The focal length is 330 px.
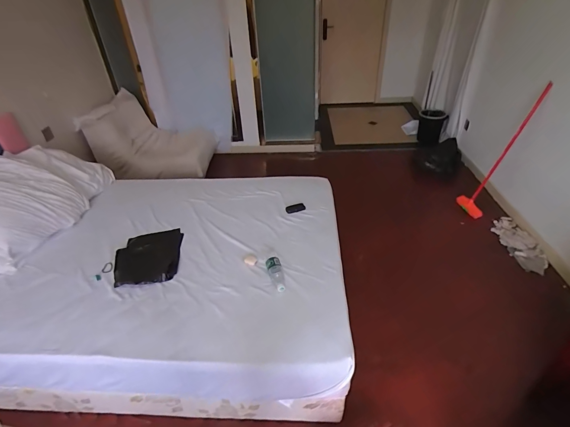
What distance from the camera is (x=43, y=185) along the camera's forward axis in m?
1.895

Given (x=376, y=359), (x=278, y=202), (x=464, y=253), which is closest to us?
(x=376, y=359)

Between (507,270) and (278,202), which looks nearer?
(278,202)

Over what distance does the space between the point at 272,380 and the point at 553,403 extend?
0.948 meters

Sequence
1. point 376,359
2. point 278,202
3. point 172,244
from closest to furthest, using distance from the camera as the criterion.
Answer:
point 376,359
point 172,244
point 278,202

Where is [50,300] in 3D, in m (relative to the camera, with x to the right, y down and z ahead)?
(-1.038, 0.388, 1.447)

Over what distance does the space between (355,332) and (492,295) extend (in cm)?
116.9

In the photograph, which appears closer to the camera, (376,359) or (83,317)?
(83,317)

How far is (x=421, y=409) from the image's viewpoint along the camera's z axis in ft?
4.440

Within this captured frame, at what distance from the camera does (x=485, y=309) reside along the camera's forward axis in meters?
2.132

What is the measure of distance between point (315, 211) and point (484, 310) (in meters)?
1.334

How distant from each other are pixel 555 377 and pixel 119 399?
1.635m

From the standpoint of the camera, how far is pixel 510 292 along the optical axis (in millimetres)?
2071

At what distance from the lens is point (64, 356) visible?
1236 mm

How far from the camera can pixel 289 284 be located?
143.8 centimetres

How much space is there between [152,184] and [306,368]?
5.751 feet

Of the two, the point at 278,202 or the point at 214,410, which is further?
the point at 278,202

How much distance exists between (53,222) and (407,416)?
198.1 cm

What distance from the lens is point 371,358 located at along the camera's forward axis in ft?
4.979

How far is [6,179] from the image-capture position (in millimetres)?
1794

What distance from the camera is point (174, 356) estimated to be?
3.864 ft

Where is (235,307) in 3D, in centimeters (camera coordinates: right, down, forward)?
(-20.7, 39.7, 136.7)

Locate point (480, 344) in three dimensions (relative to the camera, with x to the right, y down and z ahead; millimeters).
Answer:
(1250, 838, 2086)
